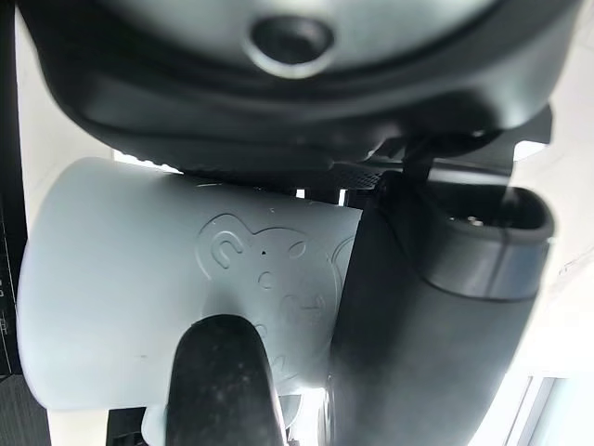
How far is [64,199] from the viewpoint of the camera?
71mm

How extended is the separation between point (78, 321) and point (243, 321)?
0.130 feet

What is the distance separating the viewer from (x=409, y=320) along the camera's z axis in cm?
5.6

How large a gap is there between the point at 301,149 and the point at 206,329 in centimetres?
5.1

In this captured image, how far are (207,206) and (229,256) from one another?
1.6 centimetres

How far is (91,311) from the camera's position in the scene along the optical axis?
0.230 ft

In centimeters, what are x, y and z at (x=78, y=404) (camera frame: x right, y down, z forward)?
(-6.0, 4.4, 7.3)

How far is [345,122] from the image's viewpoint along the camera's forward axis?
50mm

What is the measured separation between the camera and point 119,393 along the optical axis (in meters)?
0.07

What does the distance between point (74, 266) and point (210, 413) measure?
0.05m

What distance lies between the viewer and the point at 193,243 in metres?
0.08

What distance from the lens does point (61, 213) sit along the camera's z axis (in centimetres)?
7.0

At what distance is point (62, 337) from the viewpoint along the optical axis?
0.223 ft

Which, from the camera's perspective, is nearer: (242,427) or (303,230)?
(242,427)

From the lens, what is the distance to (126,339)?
0.07m

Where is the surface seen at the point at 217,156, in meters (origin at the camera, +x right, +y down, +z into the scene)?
(-0.021, -0.018, 0.064)

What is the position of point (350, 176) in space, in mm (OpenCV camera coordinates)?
(12, -17, 83)

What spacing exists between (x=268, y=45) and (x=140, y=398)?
0.09 metres

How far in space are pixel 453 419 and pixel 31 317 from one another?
10.0 cm

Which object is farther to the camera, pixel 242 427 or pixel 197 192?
pixel 197 192
